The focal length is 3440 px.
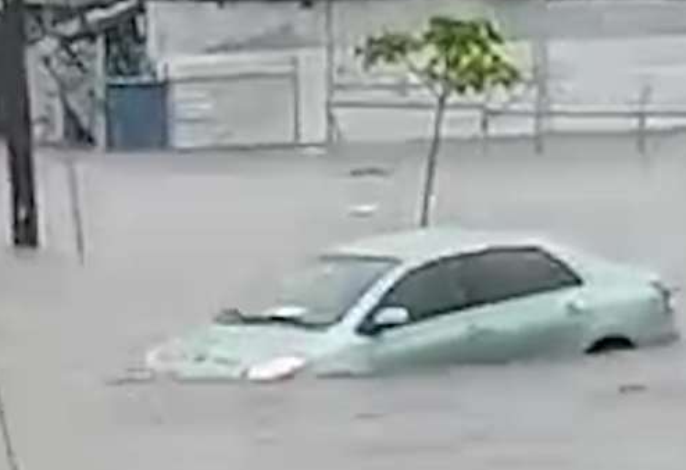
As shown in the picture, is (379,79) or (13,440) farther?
(379,79)

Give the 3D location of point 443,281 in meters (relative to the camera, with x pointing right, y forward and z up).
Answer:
(0.62, 21.38, -0.29)

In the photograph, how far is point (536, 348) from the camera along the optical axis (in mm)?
21753

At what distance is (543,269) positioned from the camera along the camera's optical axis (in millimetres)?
21929

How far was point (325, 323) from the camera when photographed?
68.5 ft

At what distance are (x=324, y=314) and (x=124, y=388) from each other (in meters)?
1.38

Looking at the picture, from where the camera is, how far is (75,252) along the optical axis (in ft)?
107

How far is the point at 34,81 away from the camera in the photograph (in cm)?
5206

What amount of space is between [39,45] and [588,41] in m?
8.43

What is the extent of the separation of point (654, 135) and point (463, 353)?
29356mm

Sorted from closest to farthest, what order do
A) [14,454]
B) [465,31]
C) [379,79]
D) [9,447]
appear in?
[9,447]
[14,454]
[465,31]
[379,79]

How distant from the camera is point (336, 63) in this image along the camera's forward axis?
2053 inches

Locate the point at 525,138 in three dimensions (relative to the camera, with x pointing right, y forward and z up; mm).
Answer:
(2644, 49905, 1397)

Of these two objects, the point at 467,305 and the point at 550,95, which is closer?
the point at 467,305

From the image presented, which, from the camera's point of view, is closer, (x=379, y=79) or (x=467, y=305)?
(x=467, y=305)

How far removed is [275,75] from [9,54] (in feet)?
65.0

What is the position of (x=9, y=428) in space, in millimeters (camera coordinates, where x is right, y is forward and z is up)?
(-1731, 17842, -1004)

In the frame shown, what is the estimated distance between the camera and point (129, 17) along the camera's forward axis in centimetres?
5223

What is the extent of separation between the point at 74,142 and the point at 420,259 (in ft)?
98.0

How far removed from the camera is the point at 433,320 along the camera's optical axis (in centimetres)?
2133

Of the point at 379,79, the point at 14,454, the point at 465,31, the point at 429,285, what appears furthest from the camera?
the point at 379,79

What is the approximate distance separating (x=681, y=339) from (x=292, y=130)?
92.1 ft

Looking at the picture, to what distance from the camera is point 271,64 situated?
51954 mm
